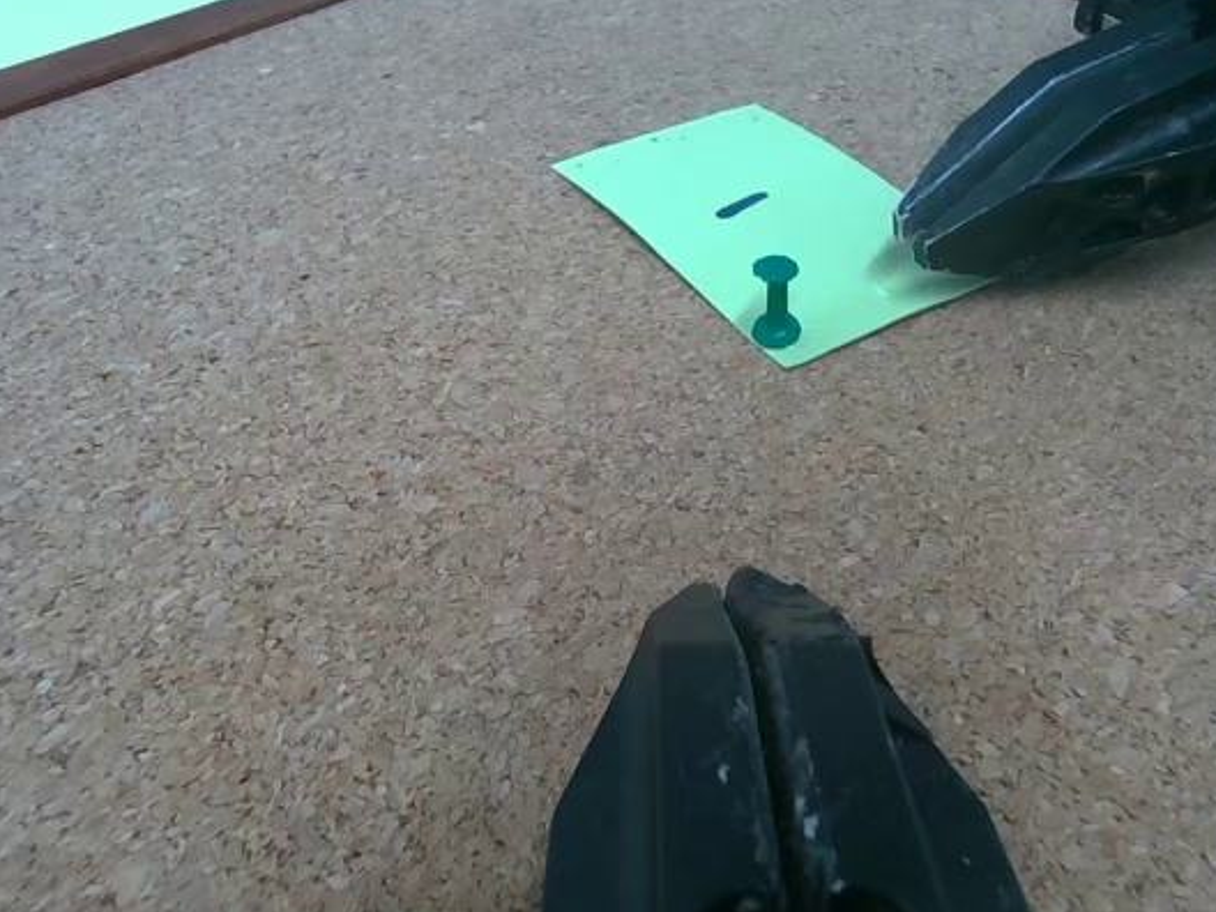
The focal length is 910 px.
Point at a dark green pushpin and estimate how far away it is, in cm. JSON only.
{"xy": [777, 328], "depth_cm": 14.5}
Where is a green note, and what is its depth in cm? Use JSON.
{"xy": [726, 190], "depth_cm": 17.4}
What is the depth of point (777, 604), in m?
0.094
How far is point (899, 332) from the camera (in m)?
0.147
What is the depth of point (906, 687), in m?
0.103
